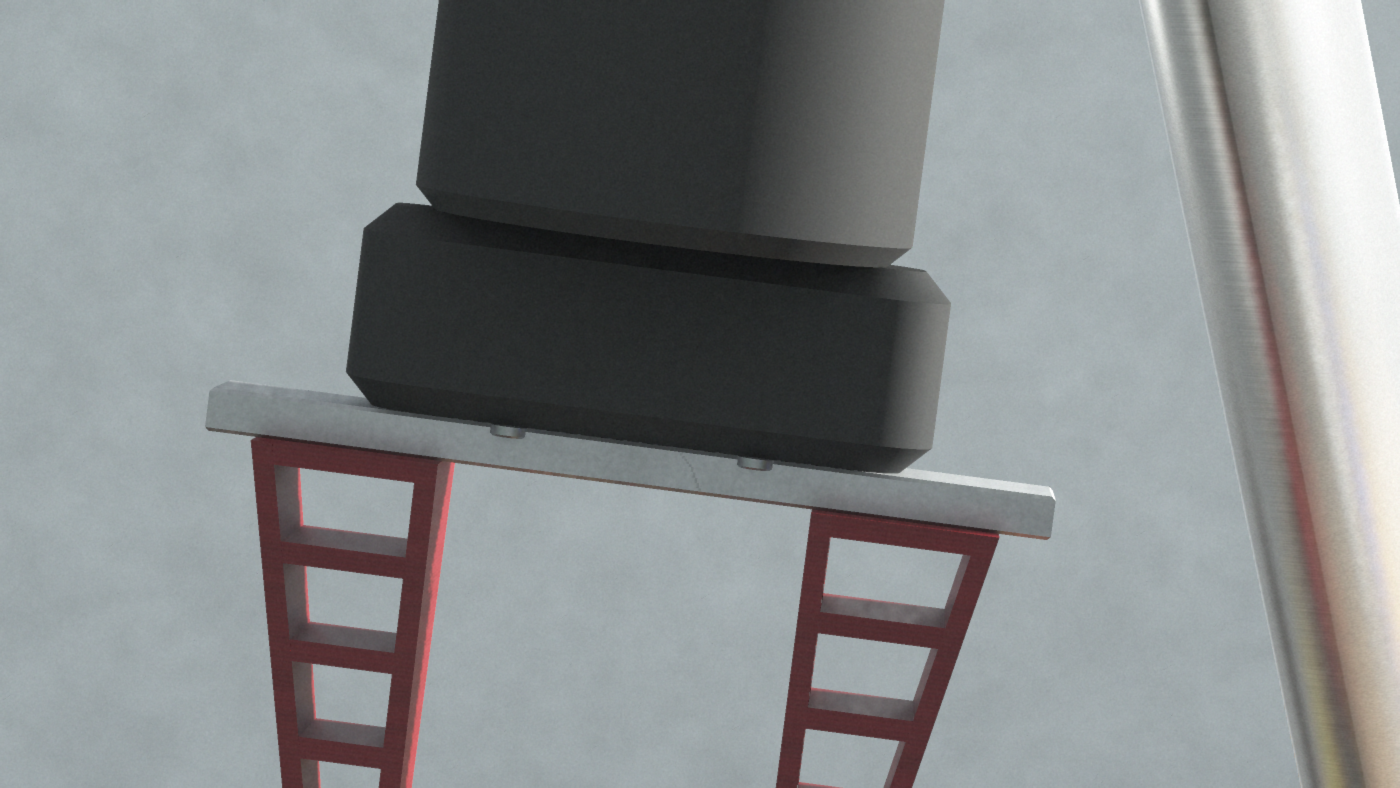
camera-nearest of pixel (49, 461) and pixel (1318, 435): pixel (1318, 435)
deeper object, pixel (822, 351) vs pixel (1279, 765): pixel (1279, 765)
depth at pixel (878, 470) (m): 0.762
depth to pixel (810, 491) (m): 0.761
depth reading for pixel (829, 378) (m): 0.757
